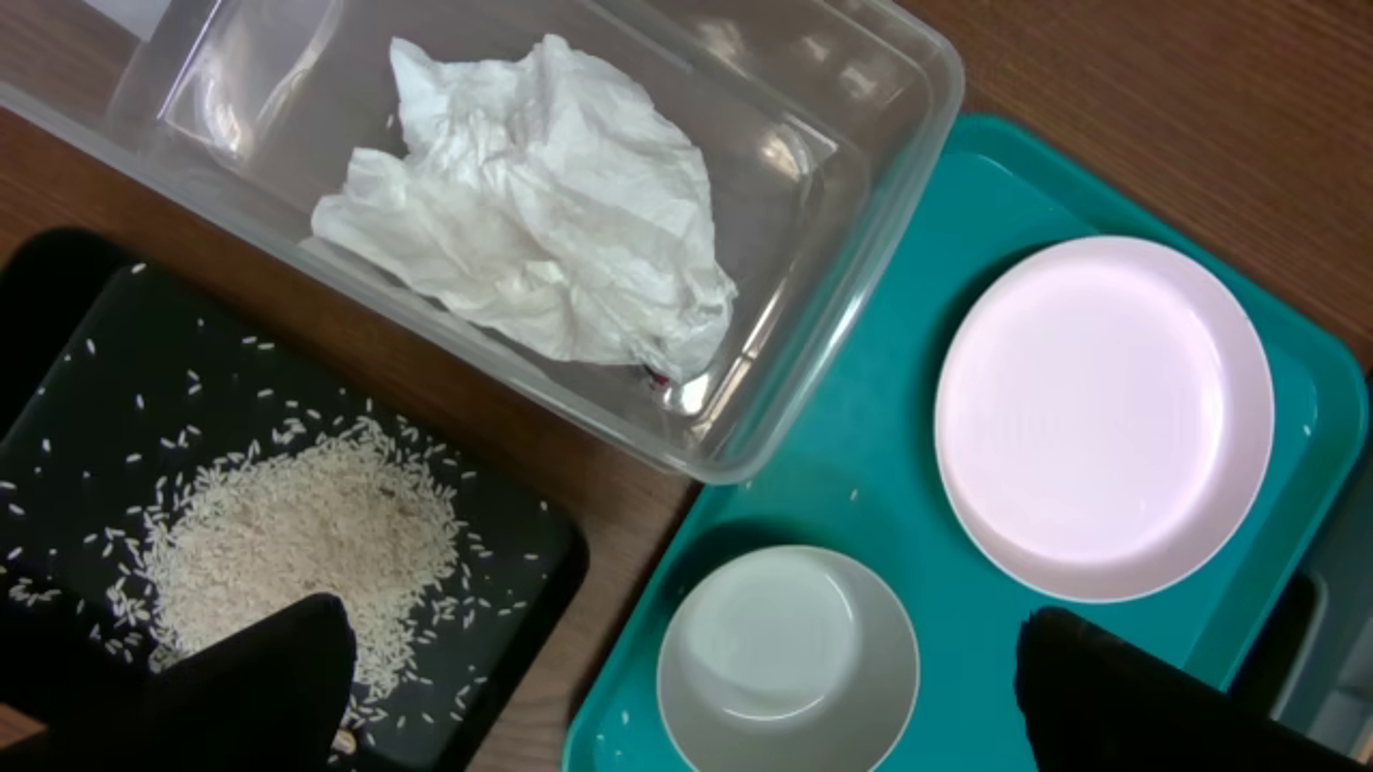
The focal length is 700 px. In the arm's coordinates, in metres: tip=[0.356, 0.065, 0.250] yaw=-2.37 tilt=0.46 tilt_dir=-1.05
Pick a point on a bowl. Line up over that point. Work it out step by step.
Bowl: pixel (788, 657)
Going straight down, the gripper lands at: (624, 449)
Gap right in the picture ≈ 0.085 m
Gap up in the picture ≈ -0.108 m
Picture right, in the arm's axes = (cos(yaw), sin(yaw)) = (cos(-2.37), sin(-2.37)) = (-0.717, -0.697)
Picture up, in the arm's axes = (-sin(yaw), cos(yaw)) = (0.697, -0.717)
Move = gap right · picture right + gap up · picture up = 0.085 · (-0.717, -0.697) + (-0.108) · (0.697, -0.717) = (-0.136, 0.018) m
Goal = tip + move = (0.356, 0.065) + (-0.136, 0.018) = (0.220, 0.083) m
Distance to move = √((-0.136)² + 0.018²) = 0.137 m
Lined up already (within 0.02 m)? 0.137 ≥ 0.02, so no
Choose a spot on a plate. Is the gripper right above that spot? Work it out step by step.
Plate: pixel (1103, 404)
Going straight down, the gripper lands at: (624, 449)
Gap right in the picture ≈ 0.258 m
Gap up in the picture ≈ 0.024 m
Picture right, in the arm's axes = (cos(yaw), sin(yaw)) = (cos(-2.37), sin(-2.37)) = (-0.717, -0.697)
Picture up, in the arm's axes = (-sin(yaw), cos(yaw)) = (0.697, -0.717)
Move = gap right · picture right + gap up · picture up = 0.258 · (-0.717, -0.697) + 0.024 · (0.697, -0.717) = (-0.168, -0.197) m
Goal = tip + move = (0.356, 0.065) + (-0.168, -0.197) = (0.188, -0.132) m
Distance to move = √((-0.168)² + (-0.197)²) = 0.259 m
Lined up (within 0.02 m)? 0.259 ≥ 0.02, so no
